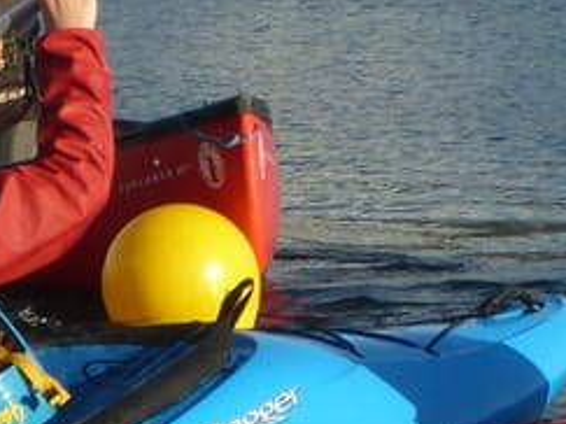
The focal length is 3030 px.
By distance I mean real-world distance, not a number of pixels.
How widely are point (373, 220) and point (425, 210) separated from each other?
65cm

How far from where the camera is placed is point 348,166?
1966 centimetres

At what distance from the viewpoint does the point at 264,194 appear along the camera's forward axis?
1150 cm

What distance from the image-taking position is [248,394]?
7.23 metres

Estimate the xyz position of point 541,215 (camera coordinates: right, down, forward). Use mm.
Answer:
(1384, 18, 16165)

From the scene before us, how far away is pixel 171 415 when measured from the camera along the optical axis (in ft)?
22.9

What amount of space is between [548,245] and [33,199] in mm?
8953

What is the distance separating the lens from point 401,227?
15635mm

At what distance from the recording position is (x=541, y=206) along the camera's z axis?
16726mm

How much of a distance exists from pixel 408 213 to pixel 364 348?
28.2 feet

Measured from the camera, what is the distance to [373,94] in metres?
27.8

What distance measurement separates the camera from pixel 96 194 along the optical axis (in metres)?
5.88

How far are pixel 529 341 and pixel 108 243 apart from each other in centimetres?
378

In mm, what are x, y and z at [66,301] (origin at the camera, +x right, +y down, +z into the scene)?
(-843, 351, 11912)

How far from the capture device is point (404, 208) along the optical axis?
1670 cm

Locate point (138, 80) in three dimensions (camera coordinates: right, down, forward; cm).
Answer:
(-154, -141, 3263)
